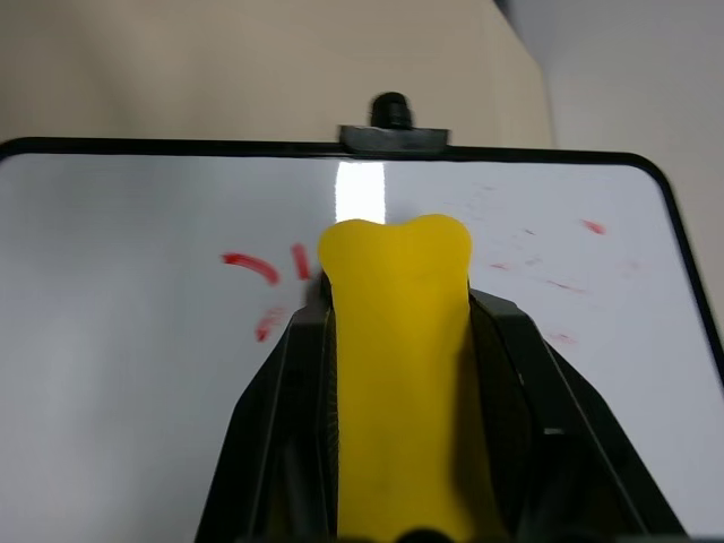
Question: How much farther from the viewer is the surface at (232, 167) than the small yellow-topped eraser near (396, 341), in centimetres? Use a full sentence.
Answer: Relative to the small yellow-topped eraser near (396, 341), the surface at (232, 167) is further back by 2.3 cm.

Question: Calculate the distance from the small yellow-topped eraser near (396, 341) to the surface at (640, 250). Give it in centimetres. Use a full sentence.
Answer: The segment joining the small yellow-topped eraser near (396, 341) and the surface at (640, 250) has a length of 8.1 cm.

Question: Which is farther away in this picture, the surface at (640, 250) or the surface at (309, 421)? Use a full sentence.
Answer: Of the surface at (640, 250) and the surface at (309, 421), the more distant from the viewpoint is the surface at (640, 250).

